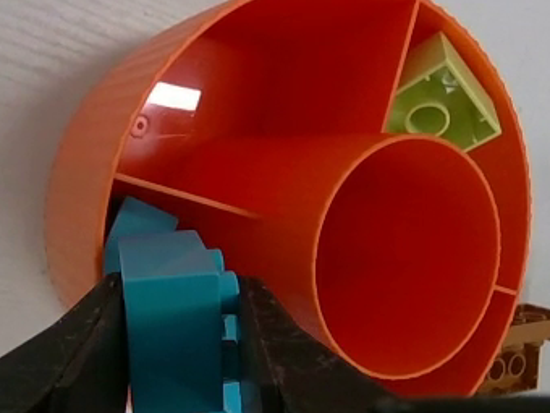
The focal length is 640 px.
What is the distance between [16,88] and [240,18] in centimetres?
8.3

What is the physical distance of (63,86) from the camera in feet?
0.74

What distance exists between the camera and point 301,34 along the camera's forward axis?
0.716ft

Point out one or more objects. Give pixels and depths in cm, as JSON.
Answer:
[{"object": "teal brick", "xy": [173, 344], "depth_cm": 12.6}, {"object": "dish", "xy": [97, 146], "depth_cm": 16.3}]

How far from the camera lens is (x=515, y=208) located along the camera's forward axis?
8.81 inches

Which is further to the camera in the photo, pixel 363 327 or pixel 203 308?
pixel 363 327

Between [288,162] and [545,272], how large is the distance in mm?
265

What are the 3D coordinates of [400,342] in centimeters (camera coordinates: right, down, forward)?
(3.4, 3.8, 17.8)

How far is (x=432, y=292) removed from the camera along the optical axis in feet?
0.61

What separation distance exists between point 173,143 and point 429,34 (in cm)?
9.7

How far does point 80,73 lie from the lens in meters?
0.23

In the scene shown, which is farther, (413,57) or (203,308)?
(413,57)

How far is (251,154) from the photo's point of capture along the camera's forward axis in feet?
0.62

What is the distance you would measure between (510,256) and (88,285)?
0.471 ft

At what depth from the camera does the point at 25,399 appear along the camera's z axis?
0.245 feet

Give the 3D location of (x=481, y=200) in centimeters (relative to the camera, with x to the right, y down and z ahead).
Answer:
(5.5, -0.2, 17.8)

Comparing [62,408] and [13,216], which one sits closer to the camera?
[62,408]

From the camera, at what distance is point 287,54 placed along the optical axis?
0.24 m
